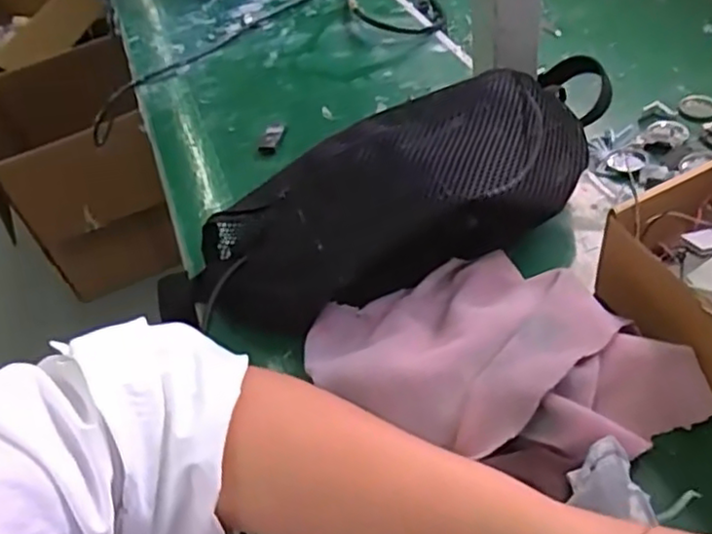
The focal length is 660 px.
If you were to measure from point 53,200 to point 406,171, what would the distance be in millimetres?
1185

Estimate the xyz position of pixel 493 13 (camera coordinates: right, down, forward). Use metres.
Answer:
(0.101, -0.186, 0.479)

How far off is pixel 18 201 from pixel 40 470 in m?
1.29

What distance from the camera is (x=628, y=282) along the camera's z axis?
1.210 feet

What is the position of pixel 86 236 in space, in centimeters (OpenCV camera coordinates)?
(-58.5, -6.7, 146.4)

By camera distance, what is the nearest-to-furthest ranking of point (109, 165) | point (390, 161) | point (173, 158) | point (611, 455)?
point (611, 455)
point (390, 161)
point (173, 158)
point (109, 165)

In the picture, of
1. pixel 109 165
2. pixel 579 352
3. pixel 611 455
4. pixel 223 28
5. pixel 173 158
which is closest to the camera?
pixel 611 455

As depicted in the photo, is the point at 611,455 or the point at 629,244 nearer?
the point at 611,455

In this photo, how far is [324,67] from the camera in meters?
0.66

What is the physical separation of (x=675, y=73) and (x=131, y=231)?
118.4 cm

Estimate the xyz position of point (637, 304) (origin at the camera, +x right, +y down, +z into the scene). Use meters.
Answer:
(0.162, 0.022, 0.372)

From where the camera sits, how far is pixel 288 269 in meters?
0.42

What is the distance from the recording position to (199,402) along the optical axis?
301mm

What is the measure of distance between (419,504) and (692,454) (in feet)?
0.50

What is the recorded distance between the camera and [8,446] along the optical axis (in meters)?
0.26

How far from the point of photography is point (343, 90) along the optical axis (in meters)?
0.62

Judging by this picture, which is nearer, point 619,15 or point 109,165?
point 619,15

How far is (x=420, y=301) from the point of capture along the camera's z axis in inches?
16.18

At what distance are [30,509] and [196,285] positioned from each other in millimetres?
223

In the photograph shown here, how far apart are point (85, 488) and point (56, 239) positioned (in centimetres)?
129.9

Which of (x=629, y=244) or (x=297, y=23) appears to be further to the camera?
(x=297, y=23)

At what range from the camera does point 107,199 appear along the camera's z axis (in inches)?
55.48

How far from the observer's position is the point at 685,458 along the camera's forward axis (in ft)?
1.09
